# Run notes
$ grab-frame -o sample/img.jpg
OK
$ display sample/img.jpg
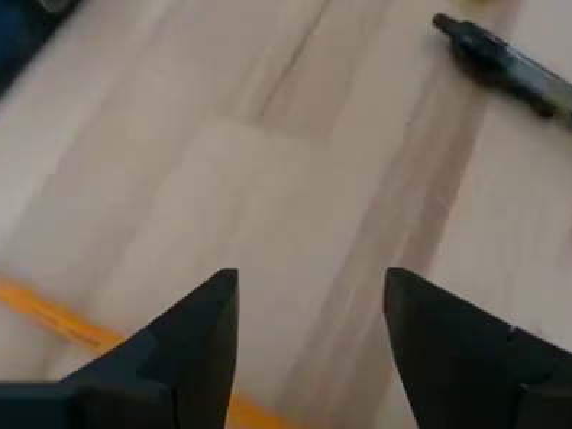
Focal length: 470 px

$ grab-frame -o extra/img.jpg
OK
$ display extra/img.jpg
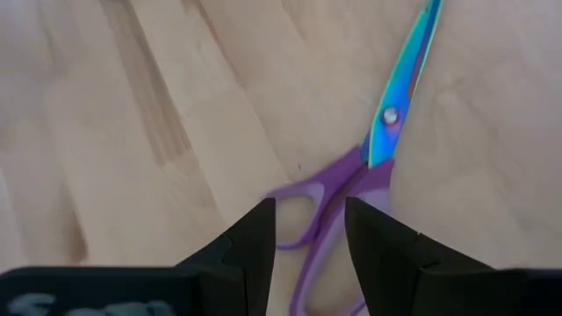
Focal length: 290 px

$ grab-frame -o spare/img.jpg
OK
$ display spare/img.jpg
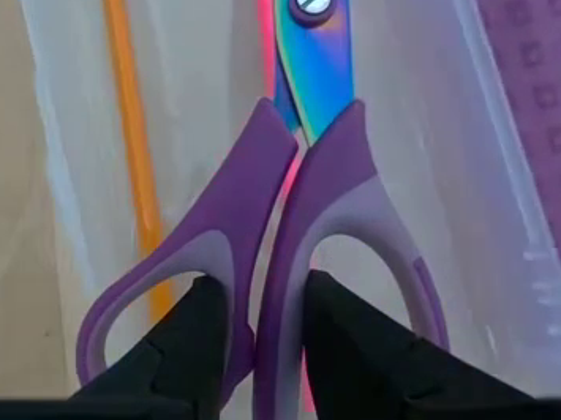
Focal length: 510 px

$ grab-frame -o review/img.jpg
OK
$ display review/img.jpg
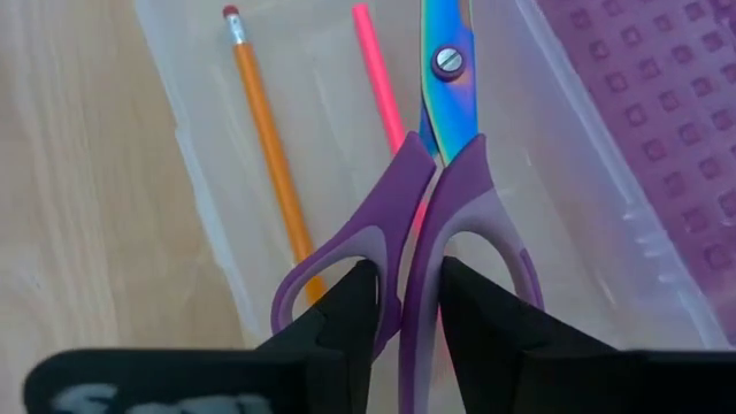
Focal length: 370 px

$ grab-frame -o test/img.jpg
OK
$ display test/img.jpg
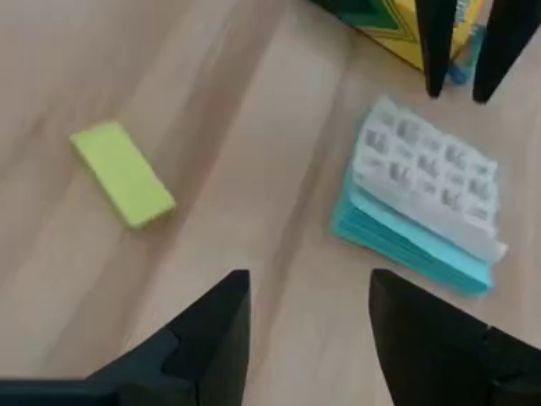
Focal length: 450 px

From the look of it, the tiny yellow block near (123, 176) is 0.177 m from the camera.
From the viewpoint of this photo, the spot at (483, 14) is 0.310 m away.
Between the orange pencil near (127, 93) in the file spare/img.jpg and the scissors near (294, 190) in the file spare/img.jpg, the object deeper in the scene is the orange pencil.
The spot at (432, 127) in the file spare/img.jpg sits 0.190 m from the camera.
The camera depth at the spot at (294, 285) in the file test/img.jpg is 0.184 m.
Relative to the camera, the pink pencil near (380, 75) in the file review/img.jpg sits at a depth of 0.164 m.
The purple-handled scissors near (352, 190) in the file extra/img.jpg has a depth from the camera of 0.153 m.
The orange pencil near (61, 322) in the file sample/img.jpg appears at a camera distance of 0.148 m.
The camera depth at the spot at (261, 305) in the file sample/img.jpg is 0.144 m.
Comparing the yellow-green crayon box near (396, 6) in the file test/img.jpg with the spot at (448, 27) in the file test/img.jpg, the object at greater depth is the yellow-green crayon box near (396, 6) in the file test/img.jpg.
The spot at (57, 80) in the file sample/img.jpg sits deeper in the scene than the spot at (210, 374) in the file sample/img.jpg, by 0.119 m.
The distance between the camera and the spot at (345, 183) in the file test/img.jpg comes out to 0.204 m.
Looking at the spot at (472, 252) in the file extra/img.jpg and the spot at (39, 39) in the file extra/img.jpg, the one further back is the spot at (39, 39) in the file extra/img.jpg.
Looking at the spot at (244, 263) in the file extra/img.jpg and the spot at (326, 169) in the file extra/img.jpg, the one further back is the spot at (326, 169) in the file extra/img.jpg.
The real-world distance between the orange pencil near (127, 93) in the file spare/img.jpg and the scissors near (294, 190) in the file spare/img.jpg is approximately 0.100 m.
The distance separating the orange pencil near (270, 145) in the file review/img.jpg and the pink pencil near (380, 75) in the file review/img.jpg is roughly 0.057 m.
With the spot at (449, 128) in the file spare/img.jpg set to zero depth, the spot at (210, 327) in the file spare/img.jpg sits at -0.104 m.
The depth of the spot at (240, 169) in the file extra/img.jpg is 0.176 m.
